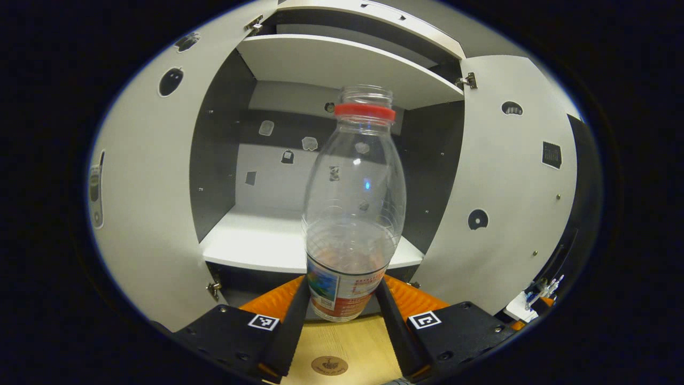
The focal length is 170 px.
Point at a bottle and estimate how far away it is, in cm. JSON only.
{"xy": [355, 198], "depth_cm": 7.5}
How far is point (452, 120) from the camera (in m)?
0.310
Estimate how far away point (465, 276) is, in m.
0.214
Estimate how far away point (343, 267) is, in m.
0.082
